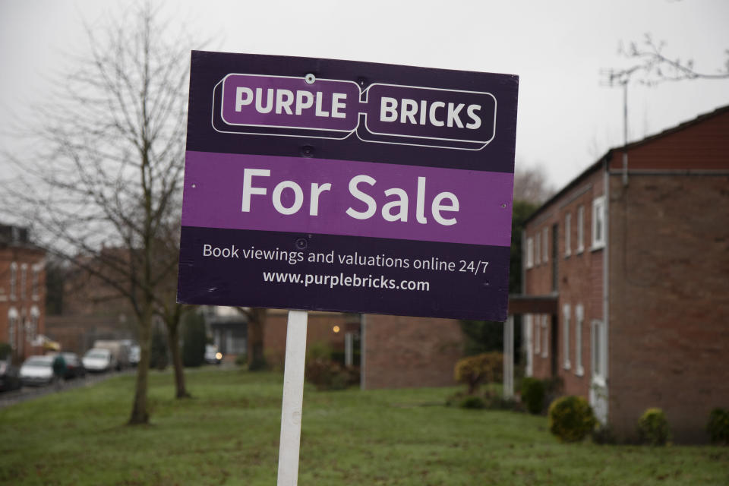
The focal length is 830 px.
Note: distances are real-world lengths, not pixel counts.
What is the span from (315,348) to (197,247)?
42.2 metres

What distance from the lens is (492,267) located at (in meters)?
3.79

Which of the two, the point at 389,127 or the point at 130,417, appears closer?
the point at 389,127

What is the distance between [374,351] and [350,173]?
34.4m

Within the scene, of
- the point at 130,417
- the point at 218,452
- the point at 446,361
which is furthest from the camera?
the point at 446,361

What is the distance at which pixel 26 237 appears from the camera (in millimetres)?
21328

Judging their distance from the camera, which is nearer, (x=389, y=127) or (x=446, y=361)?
(x=389, y=127)

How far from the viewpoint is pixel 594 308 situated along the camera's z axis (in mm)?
21859

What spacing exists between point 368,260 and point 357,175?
1.27ft

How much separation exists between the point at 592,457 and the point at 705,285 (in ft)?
21.1

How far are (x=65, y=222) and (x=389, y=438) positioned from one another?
9.53 meters

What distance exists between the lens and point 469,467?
1420 cm

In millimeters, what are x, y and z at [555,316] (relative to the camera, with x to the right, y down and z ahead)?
(6756, 2592, 29234)

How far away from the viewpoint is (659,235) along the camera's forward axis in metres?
19.6

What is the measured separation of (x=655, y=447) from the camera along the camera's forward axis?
17.4 meters

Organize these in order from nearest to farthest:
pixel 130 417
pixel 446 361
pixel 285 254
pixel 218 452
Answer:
pixel 285 254, pixel 218 452, pixel 130 417, pixel 446 361

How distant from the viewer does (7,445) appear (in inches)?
760

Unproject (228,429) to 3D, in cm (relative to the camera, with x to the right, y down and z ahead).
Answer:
(-349, 479, 2125)

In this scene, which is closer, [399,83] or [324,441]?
[399,83]

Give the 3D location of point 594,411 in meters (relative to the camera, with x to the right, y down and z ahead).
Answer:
(5.56, 4.09, 20.02)

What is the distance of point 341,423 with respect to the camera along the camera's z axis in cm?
2283

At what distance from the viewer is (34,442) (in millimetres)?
19656

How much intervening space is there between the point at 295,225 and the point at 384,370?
113ft
